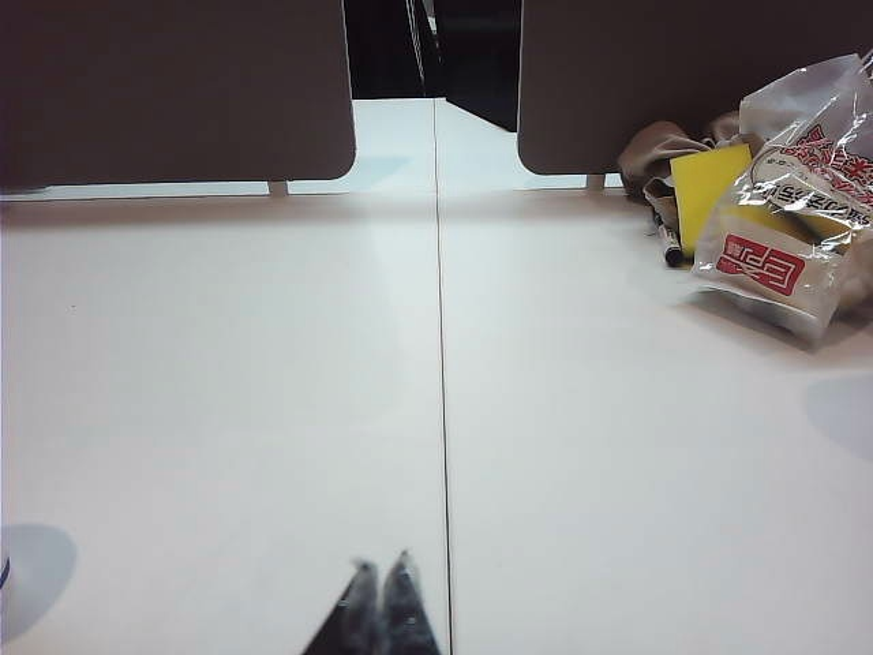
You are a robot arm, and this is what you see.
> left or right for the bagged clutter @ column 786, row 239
right
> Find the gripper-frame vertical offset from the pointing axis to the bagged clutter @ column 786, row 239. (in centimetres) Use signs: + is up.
-10
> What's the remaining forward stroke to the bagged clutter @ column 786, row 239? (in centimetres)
35
